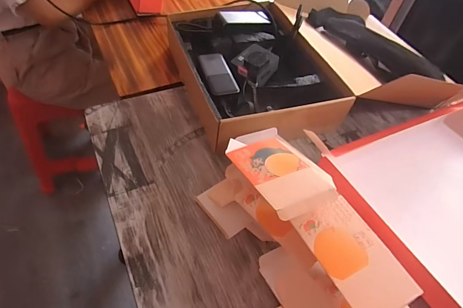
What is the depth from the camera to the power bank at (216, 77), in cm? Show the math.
Opposite edges: (207, 54), (227, 95)
Actual size across the line of sight ~ 9.1 cm
Apparent size = sqrt((227 - 207)**2 + (95 - 54)**2) = 46 px
Focal length ~ 320 px
Distance = focal length * actual size / apparent size = 320 * 9.1 / 46 = 63.3 cm
